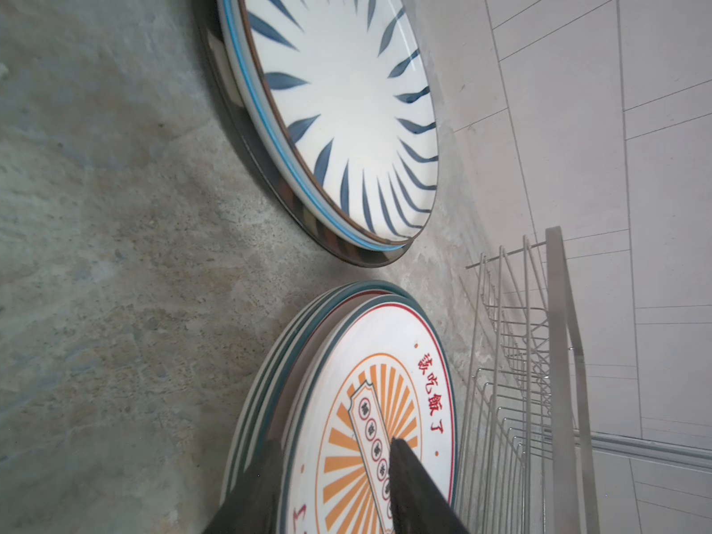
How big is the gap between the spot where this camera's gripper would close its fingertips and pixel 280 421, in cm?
3.0

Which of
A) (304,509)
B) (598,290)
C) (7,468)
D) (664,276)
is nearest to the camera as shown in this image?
(7,468)

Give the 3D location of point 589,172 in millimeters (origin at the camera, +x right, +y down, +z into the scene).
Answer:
(351, -131, 486)

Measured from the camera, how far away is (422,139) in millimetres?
283

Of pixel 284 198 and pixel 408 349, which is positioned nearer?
pixel 284 198

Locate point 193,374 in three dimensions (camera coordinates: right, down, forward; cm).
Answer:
(-7.1, 4.4, 12.2)

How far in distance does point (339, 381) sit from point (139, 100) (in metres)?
0.15

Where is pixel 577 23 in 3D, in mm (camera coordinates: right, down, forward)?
(268, -277, 404)

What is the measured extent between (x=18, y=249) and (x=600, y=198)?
644 mm

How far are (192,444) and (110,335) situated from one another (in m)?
0.05

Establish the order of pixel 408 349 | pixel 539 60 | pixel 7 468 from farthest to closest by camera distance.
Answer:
pixel 539 60
pixel 408 349
pixel 7 468

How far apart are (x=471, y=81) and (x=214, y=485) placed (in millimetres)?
547

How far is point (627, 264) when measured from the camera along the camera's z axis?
53.9 cm

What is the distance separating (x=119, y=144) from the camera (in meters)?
0.11

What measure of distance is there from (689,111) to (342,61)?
47.1cm

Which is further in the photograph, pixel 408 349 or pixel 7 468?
pixel 408 349

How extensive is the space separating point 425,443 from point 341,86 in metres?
0.24

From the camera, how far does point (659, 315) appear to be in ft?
1.86

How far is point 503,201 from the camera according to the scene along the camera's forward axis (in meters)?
0.56

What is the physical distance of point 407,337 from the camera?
0.21 metres

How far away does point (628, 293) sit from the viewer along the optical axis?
564 millimetres

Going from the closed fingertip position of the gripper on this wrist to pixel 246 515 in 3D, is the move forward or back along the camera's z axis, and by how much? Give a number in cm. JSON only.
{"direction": "back", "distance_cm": 3.2}

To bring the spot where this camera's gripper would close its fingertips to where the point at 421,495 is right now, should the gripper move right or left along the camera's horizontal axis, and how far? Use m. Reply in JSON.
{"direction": "right", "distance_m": 0.023}

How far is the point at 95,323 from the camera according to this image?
0.322ft

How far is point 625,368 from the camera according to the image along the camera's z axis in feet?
2.14

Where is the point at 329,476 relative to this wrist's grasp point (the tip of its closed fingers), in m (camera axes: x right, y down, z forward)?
(-0.005, 0.038, 0.048)

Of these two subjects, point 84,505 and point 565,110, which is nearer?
point 84,505
